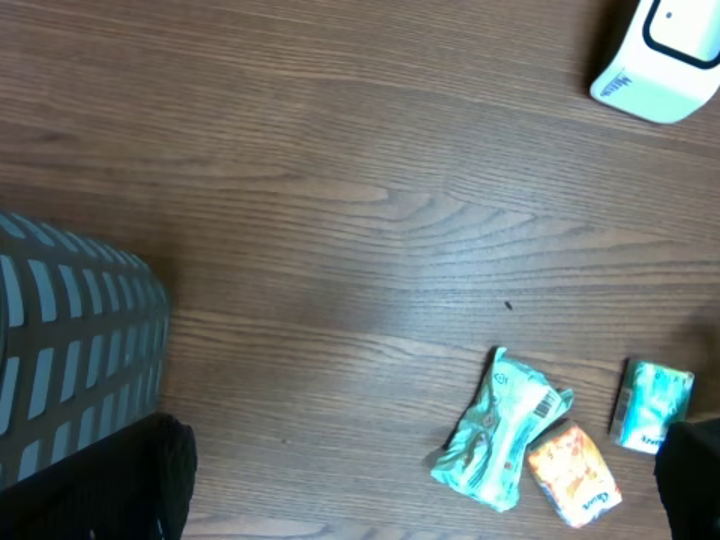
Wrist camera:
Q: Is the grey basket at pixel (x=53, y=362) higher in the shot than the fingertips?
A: yes
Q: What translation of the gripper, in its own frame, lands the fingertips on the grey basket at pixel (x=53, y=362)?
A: 146 mm to the left / 45 mm down / 85 mm forward
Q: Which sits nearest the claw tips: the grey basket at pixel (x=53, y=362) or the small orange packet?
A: the grey basket
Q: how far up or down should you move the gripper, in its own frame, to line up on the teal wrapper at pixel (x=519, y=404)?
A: 199 mm down
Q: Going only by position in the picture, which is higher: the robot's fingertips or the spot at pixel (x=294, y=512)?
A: the robot's fingertips
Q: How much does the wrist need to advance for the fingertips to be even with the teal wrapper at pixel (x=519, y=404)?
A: 238 mm
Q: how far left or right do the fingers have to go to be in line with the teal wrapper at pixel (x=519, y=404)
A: 79 mm to the right
